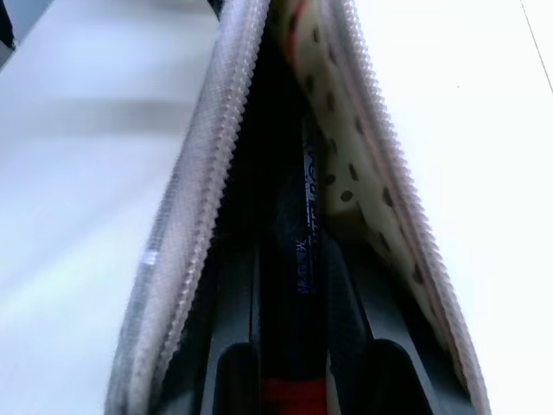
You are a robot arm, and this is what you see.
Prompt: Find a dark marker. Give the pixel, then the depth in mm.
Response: [298, 260], 80 millimetres

